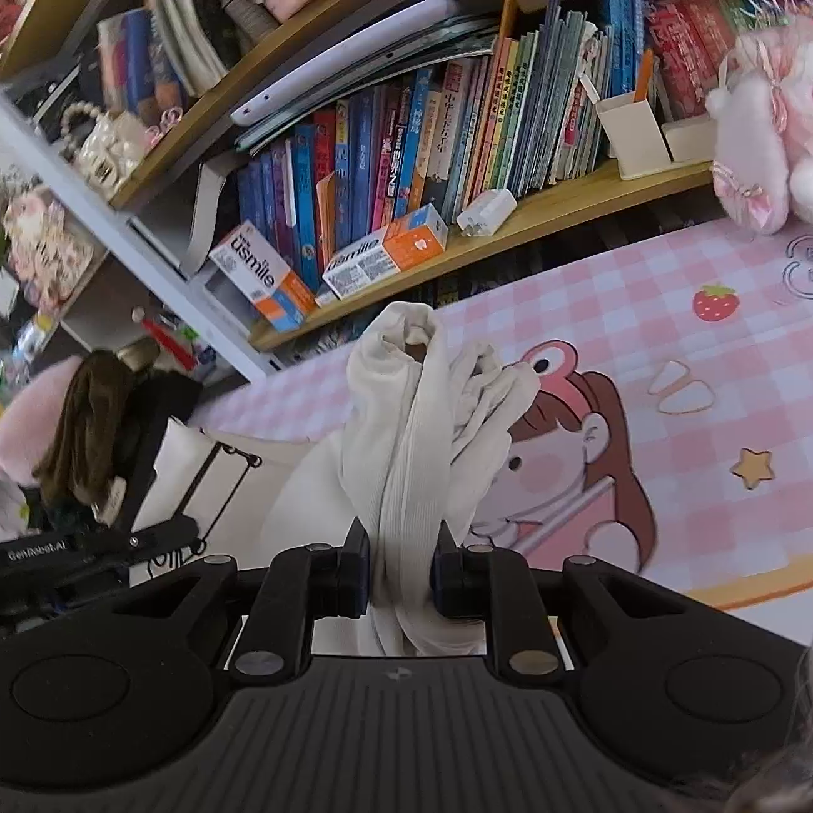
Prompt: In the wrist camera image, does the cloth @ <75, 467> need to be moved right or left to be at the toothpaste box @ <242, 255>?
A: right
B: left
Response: A

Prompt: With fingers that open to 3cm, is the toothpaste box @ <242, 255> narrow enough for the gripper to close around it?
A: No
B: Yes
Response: A

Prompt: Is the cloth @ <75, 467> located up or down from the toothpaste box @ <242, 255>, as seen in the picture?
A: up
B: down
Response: B

